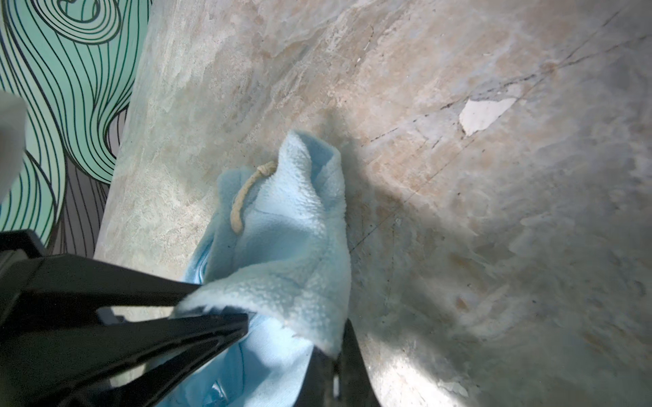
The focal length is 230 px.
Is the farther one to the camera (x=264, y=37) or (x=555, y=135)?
(x=264, y=37)

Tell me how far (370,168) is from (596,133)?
3.49 inches

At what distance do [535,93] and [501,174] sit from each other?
33 millimetres

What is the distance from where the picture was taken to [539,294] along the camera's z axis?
0.086 meters

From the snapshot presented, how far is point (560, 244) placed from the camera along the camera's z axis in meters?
0.084

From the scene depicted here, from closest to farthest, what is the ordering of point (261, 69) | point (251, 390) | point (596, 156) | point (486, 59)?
point (596, 156) < point (486, 59) < point (251, 390) < point (261, 69)

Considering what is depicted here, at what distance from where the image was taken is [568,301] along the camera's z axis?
0.082m

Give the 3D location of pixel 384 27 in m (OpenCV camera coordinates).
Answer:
(0.029, -0.096, 0.136)

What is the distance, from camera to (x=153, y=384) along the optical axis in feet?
0.340

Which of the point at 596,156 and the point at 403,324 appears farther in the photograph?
the point at 403,324

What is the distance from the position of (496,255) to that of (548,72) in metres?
0.072

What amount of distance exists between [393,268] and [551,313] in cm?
6.0

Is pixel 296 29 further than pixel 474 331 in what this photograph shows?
Yes

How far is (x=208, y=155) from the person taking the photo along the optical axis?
0.236m

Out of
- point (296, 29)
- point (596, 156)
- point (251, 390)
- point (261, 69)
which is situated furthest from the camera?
point (261, 69)

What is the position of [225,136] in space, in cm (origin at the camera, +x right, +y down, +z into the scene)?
(-10.6, -5.8, 22.2)

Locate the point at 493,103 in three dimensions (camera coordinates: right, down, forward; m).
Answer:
(0.069, -0.040, 0.101)

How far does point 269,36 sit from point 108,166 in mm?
477

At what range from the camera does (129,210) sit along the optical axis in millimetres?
354

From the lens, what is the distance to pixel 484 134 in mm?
102

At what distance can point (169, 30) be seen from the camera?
1.125 feet

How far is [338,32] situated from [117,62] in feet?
1.670

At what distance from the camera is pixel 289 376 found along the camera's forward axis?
126 millimetres
